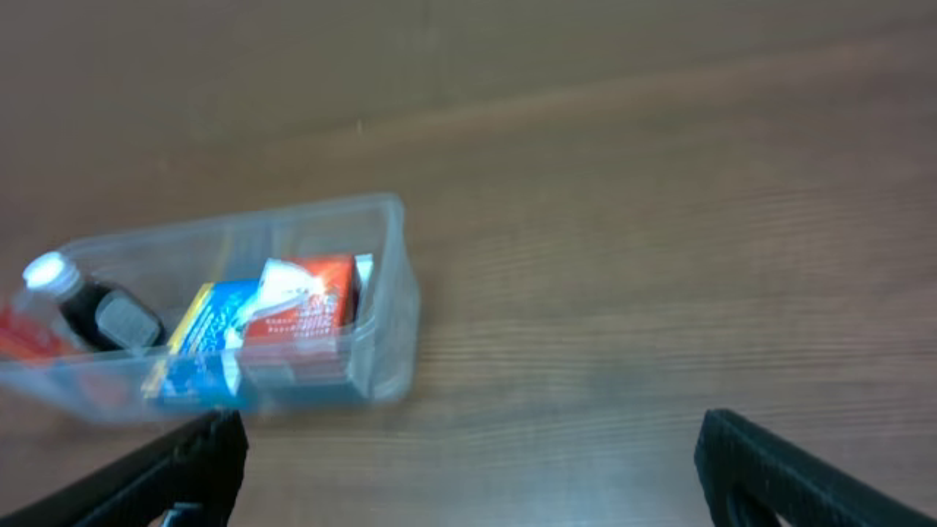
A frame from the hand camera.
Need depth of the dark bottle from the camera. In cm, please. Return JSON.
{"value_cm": 39.8}

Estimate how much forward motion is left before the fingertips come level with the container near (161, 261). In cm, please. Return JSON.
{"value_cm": 31.1}

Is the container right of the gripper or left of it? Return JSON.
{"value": "left"}

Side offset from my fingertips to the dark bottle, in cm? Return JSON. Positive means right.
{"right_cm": -30.0}

